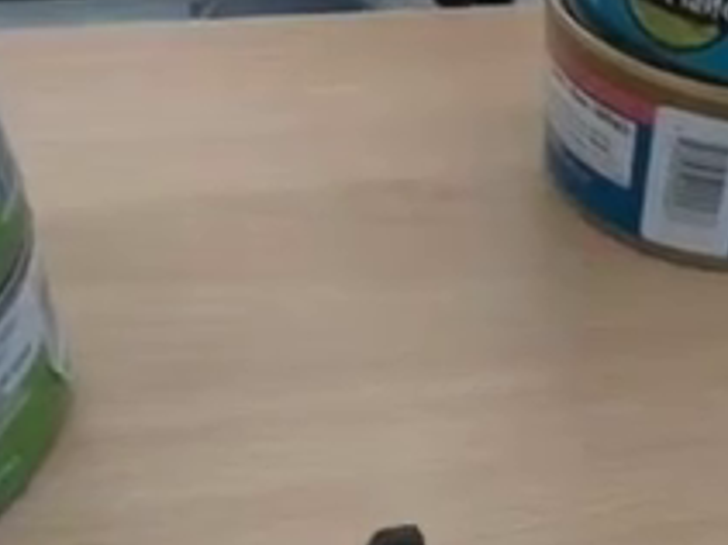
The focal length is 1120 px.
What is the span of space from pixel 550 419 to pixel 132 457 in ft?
0.229

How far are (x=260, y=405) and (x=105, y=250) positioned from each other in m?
0.055

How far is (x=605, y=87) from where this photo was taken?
215 mm

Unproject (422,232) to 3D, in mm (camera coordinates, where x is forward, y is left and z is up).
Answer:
(240, -13, 8)

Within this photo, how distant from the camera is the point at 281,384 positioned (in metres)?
0.207

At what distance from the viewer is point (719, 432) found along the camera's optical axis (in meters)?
0.191

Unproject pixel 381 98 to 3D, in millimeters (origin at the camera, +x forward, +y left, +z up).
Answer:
(281, -6, 42)

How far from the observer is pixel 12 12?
0.621m

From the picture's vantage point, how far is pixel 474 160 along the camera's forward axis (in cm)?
26.0

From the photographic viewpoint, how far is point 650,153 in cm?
21.5

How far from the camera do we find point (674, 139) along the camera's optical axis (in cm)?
20.9

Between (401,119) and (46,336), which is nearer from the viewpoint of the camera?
(46,336)

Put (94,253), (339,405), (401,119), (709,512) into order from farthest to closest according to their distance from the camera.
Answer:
(401,119) → (94,253) → (339,405) → (709,512)

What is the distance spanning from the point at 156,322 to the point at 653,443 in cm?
9.5

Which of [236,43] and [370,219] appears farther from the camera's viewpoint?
[236,43]

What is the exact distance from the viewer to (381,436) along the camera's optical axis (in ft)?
0.641

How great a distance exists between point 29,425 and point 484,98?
14.0 cm

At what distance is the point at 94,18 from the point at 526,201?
0.414 m

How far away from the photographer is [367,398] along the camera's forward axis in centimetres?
20.3

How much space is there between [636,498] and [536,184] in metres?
0.092

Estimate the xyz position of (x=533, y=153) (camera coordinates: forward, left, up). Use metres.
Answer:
(0.262, -0.040, 0.028)

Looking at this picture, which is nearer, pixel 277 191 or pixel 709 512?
pixel 709 512

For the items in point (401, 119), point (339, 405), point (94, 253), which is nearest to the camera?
point (339, 405)
